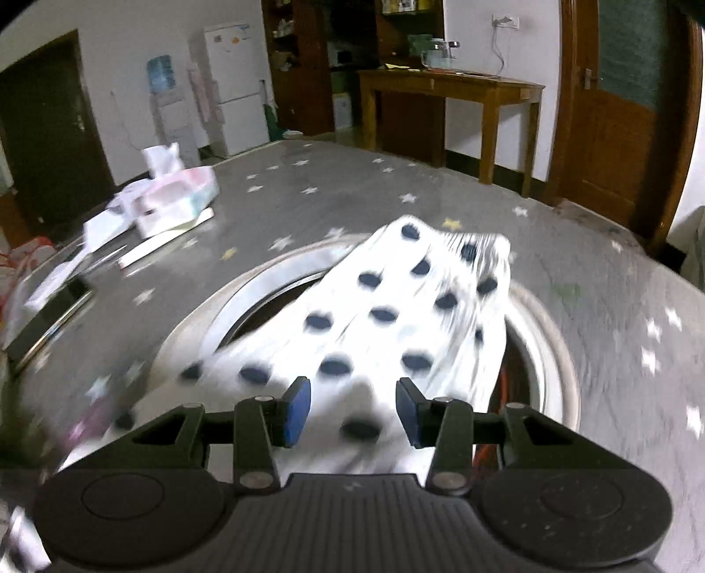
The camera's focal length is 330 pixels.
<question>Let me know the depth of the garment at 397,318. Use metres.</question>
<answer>The garment at 397,318 sits about 0.240m away.</answer>
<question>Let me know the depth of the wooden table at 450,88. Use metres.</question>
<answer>The wooden table at 450,88 sits about 1.132m away.</answer>
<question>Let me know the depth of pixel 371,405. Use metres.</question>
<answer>Pixel 371,405 sits about 0.184m away.</answer>
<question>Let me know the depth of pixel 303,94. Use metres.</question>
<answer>Pixel 303,94 sits about 2.954m away.</answer>
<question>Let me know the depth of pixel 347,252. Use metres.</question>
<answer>Pixel 347,252 sits about 0.318m away.</answer>
